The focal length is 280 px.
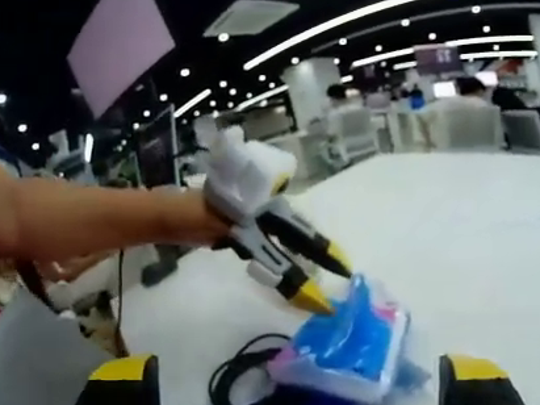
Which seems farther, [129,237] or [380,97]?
[380,97]

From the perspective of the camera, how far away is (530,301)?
19.8 cm

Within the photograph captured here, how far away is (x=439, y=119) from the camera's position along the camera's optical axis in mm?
1709

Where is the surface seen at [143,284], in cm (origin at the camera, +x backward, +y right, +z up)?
(-56.2, -28.7, -17.4)

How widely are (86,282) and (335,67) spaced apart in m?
5.377

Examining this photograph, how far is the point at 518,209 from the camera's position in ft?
1.276

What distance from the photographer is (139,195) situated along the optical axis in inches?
11.25

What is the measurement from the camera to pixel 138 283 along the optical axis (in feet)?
1.970

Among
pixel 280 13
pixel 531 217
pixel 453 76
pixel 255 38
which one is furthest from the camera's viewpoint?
pixel 255 38

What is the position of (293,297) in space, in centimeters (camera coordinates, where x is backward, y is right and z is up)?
(-25.1, 2.2, -8.9)

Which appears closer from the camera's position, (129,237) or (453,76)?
(129,237)

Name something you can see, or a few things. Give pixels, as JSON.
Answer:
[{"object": "black cable", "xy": [239, 383]}]

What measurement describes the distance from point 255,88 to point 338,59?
1.735 meters

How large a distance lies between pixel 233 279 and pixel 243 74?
5.270 meters

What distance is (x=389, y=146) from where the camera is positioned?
3.601m

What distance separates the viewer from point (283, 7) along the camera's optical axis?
9.221ft

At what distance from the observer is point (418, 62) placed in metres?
2.608

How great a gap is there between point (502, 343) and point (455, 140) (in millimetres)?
1943
